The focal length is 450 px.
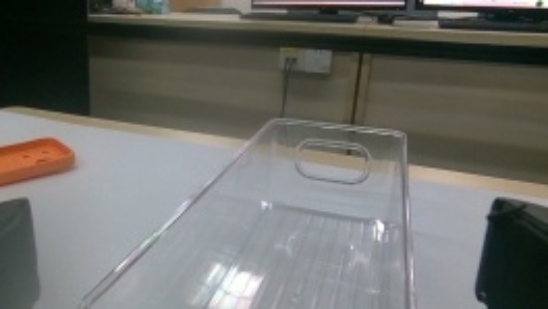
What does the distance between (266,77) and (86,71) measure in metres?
0.613

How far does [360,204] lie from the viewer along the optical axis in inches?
14.40

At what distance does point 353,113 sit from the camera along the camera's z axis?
1599mm

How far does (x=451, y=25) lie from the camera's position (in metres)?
1.588

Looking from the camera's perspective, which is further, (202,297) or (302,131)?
(302,131)

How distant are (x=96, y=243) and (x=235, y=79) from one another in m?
1.384

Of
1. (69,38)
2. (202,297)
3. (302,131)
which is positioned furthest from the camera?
(69,38)

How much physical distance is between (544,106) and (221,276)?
4.822 ft

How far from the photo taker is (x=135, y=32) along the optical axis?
1315mm

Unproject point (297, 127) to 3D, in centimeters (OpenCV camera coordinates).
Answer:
(1.7, -2.0, 35.3)

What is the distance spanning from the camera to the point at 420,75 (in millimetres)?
1519

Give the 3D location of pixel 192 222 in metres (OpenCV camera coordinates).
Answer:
(-0.039, 0.032, 0.207)

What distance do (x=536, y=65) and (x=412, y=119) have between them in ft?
1.646

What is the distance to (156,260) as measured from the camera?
174 mm

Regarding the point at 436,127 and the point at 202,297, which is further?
the point at 436,127

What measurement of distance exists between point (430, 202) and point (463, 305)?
14.7cm

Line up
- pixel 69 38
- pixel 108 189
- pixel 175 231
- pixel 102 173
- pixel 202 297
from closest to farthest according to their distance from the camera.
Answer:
pixel 175 231
pixel 202 297
pixel 108 189
pixel 102 173
pixel 69 38

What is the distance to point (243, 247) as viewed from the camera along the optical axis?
1.020ft

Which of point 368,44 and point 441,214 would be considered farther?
point 368,44

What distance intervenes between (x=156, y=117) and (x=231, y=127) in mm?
316

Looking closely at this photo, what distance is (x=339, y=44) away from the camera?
3.862 feet

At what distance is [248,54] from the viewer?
5.269ft

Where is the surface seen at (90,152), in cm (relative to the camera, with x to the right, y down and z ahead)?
(-20.2, -0.3, 47.5)
